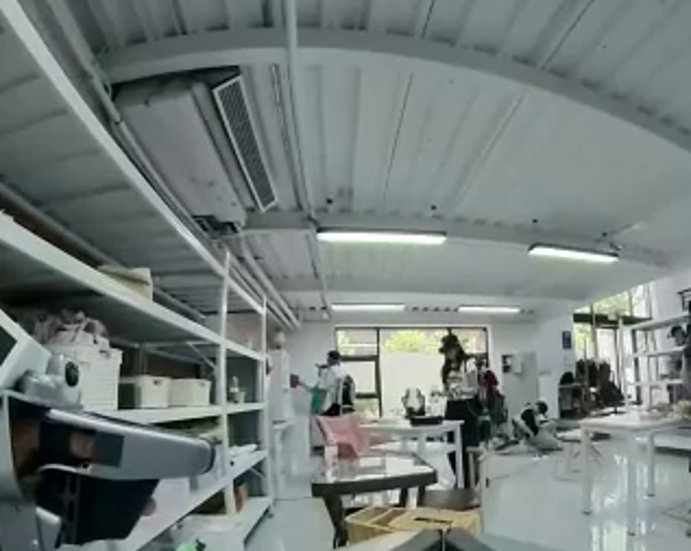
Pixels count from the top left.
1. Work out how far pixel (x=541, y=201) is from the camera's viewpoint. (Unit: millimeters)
2960 millimeters
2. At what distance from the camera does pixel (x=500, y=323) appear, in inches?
184.7 inches
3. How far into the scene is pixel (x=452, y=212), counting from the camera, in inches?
132.8 inches
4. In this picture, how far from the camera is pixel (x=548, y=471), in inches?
108.5 inches
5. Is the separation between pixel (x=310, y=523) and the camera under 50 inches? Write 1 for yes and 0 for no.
0
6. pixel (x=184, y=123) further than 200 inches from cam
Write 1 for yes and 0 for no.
0
